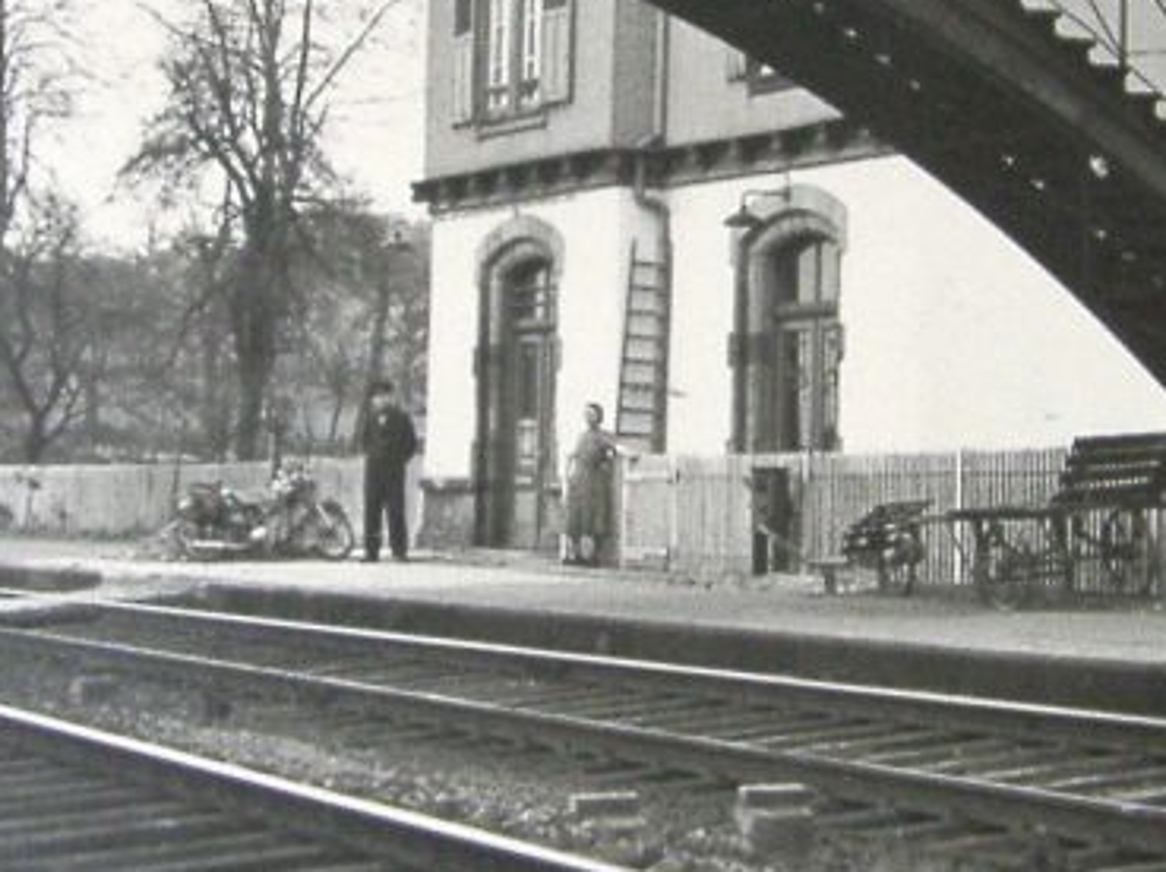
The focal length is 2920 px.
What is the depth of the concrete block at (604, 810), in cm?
1069.5
